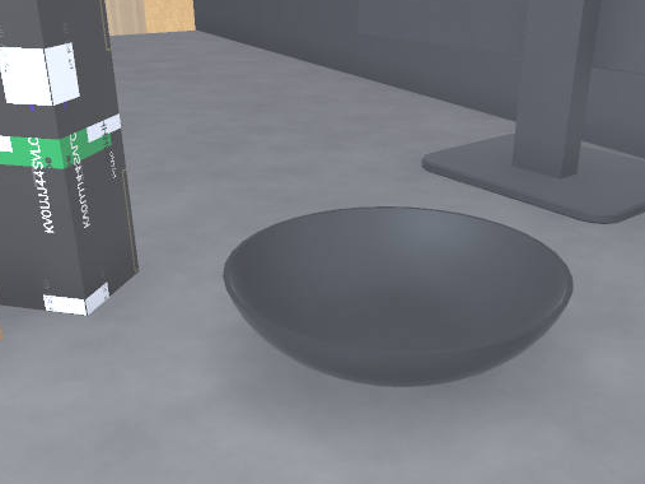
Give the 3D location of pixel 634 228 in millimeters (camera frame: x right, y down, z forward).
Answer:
(246, -11, 565)

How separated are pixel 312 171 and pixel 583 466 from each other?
0.45 metres

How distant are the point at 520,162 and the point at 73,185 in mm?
426

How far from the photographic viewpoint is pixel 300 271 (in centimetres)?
44.9

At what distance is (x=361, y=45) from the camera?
1.17 meters

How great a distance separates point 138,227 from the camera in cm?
57.7

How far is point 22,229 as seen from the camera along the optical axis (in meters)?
0.43

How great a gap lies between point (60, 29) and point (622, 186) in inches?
18.59

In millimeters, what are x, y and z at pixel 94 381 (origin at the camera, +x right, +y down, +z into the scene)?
(-118, 72, 375)

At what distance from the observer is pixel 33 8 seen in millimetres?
373

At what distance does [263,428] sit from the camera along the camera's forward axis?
1.103 feet

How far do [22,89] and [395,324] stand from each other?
0.24 m

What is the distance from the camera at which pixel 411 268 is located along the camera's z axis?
0.46 meters

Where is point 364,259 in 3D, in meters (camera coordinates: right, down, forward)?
(0.027, 0.011, 0.468)

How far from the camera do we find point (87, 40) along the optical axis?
1.367ft

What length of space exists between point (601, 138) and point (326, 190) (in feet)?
1.10

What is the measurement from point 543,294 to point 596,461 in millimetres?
106

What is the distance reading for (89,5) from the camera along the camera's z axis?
1.367 feet
